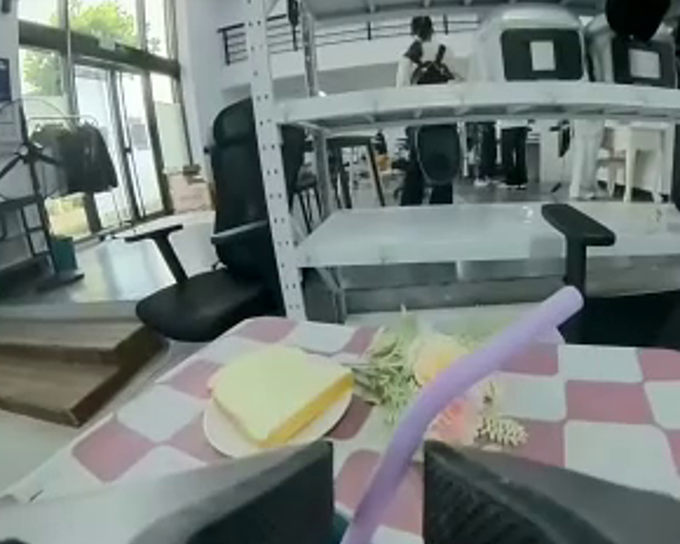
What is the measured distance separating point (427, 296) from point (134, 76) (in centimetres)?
560.2

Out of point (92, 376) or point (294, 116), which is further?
point (92, 376)

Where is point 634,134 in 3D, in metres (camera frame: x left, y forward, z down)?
(-2.770, 2.578, -1.329)

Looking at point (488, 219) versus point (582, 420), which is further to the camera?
point (488, 219)

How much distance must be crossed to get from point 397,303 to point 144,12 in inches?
245.59

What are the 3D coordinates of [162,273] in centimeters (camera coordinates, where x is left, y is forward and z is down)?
(120.0, 229.4, 0.8)

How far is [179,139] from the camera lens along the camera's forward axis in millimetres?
5818

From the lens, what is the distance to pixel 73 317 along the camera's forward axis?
1.934 m

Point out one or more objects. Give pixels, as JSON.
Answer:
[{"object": "straw", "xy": [413, 420]}]

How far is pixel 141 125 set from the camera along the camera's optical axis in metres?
4.874

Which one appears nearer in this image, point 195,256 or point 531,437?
point 531,437

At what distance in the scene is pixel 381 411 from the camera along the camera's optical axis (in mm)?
323

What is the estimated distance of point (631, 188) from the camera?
2677 mm

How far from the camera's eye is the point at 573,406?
0.915 feet

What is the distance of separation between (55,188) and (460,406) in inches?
157.19

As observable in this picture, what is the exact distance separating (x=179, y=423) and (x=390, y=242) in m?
0.670

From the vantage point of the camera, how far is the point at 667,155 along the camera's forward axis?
246.2 centimetres

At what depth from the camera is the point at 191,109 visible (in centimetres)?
573.3
